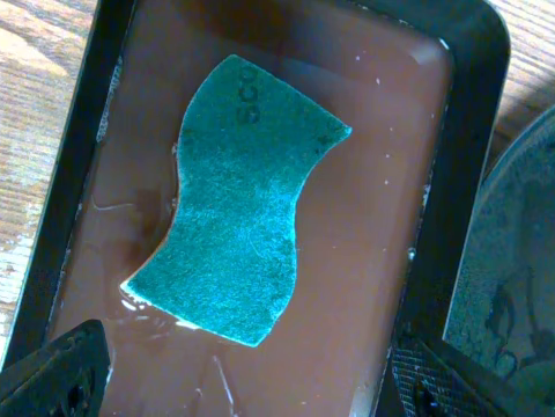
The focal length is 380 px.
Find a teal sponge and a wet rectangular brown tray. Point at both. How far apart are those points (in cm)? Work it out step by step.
Teal sponge: pixel (243, 209), depth ≈ 16.9 cm
Wet rectangular brown tray: pixel (470, 139), depth ≈ 19.1 cm
Offset in the image plane ≈ 12.1 cm
Depth offset = 19.1 - 16.9 = 2.2 cm
Distance = sqrt(offset in the image plane^2 + depth offset^2) = sqrt(12.1^2 + 2.2^2) = 12.3 cm
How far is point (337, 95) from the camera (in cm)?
20.0
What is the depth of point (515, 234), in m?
0.232
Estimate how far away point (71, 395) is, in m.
0.081
